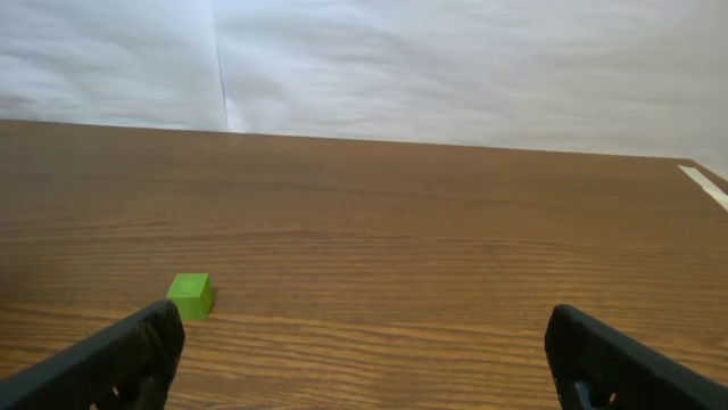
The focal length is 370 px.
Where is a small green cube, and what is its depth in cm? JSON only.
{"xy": [190, 290], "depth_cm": 29.3}
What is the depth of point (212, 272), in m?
0.351
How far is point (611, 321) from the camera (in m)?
0.325
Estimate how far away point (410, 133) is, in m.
0.633
